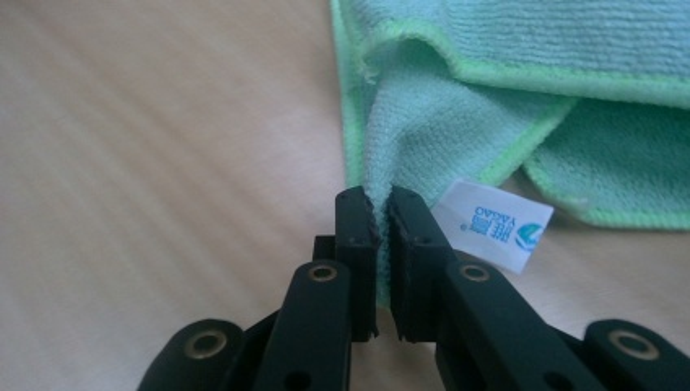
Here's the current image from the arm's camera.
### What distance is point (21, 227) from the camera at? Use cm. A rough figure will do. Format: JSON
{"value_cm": 13}

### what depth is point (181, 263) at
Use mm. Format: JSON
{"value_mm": 119}

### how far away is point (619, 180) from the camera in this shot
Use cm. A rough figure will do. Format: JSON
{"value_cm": 10}

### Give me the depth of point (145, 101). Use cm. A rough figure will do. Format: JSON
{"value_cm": 15}

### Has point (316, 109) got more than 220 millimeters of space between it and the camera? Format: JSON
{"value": false}

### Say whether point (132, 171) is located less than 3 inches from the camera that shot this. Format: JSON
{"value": false}

